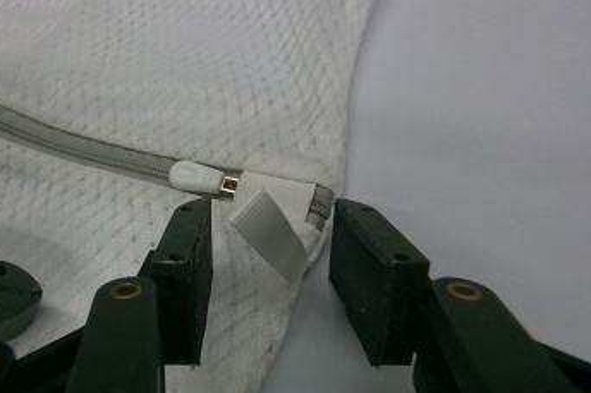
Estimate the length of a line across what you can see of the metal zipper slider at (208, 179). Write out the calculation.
Actual size ≈ 2.4 cm
Edges: (169, 172), (236, 185)
Size in the image = √((236 − 169)² + (185 − 172)²) = 68 px
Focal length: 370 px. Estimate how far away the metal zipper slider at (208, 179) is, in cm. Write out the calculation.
Depth = focal length × actual size ÷ size in the image = 370 × 2.4 ÷ 68 = 13.1 cm
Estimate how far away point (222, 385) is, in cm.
9.9
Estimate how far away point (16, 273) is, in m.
0.11
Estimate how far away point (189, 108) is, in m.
0.15
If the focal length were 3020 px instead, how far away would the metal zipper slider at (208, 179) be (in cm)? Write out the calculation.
Depth = focal length × actual size ÷ size in the image = 3020 × 2.4 ÷ 68 = 106.6 cm
